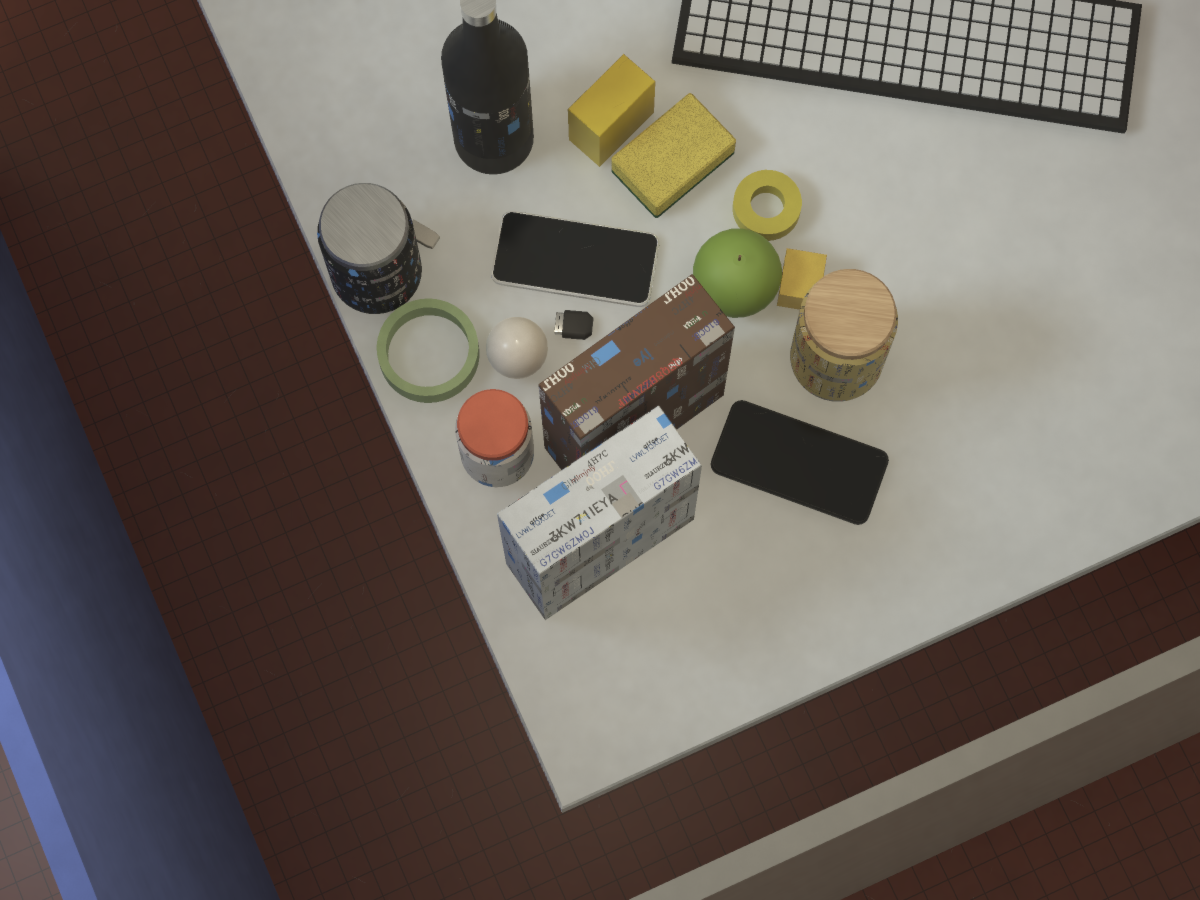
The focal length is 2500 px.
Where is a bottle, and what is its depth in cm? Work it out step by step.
Position in the image: (488, 90)
Edges: (446, 90), (529, 83)
Span in pixels = sqrt((529 - 446)^2 + (90 - 83)^2) = 83 px
Actual span ≈ 7.3 cm
Depth = focal length * actual span / span in pixels = 2500 * 7.3 / 83 = 219.9 cm
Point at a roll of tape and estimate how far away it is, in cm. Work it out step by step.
Position in the image: (419, 311)
Edges: (417, 300), (439, 401)
Span in pixels = sqrt((439 - 417)^2 + (401 - 300)^2) = 103 px
Actual span ≈ 9.8 cm
Depth = focal length * actual span / span in pixels = 2500 * 9.8 / 103 = 237.9 cm
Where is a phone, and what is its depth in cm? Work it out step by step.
Position in the image: (575, 258)
Edges: (496, 246), (654, 271)
Span in pixels = sqrt((654 - 496)^2 + (271 - 246)^2) = 160 px
Actual span ≈ 14.9 cm
Depth = focal length * actual span / span in pixels = 2500 * 14.9 / 160 = 232.8 cm
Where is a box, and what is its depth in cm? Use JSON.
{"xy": [639, 373], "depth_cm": 209.1}
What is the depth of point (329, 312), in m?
3.012
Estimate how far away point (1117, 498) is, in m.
2.280
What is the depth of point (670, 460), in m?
2.081
